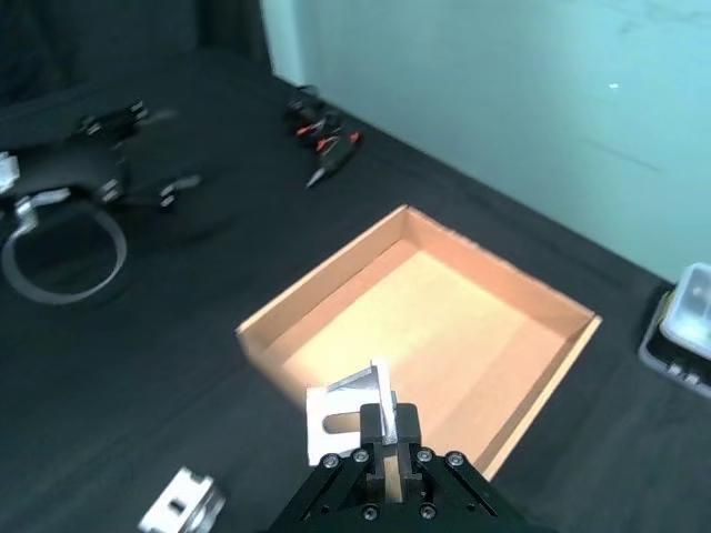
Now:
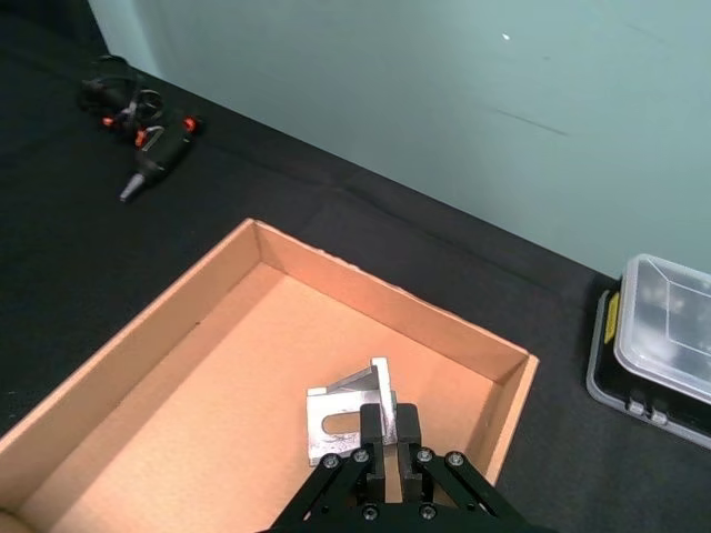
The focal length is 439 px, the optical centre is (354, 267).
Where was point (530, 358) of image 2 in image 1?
[594, 319]
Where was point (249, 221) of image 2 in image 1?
[404, 206]
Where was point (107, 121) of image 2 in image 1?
[300, 131]
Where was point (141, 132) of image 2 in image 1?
[321, 141]
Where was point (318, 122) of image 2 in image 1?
[435, 142]
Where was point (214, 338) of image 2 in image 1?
[370, 282]
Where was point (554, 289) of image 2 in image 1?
[624, 285]
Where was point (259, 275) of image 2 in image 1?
[400, 248]
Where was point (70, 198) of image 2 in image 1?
[272, 182]
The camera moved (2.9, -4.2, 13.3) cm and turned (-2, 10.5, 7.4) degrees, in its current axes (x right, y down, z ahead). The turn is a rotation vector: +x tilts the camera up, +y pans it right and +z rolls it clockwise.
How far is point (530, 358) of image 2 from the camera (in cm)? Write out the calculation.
Same point in image 1: (594, 319)
Lens distortion: small
With the camera's turn undone = (594, 319) rotated by (2, -10.5, -7.4) degrees = (501, 276)
Parallax in y = 276 - 358 = -82 px
Pixels from centre = 276 - 267 = 9 px
Depth = (focal length * move down - pixels from centre * move ahead) / parallax = (439 * (-4.2) - 9 * 13.3) / (-82) = (-1843.8 - 119.7) / (-82) = -1963.5 / (-82) = 23.9 cm
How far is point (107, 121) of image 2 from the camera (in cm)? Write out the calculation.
Same point in image 1: (300, 131)
Lens distortion: small
With the camera's turn undone = (300, 131) rotated by (2, -10.5, -7.4) degrees = (195, 121)
Parallax in x = 195 - 107 = 88 px
Pixels from centre = 195 - 354 = -159 px
Depth = (focal length * move right - pixels from centre * move ahead) / parallax = (439 * 2.9 - (-159) * 13.3) / 88 = (1273.1 - (-2114.7)) / 88 = 3387.8 / 88 = 38.5 cm
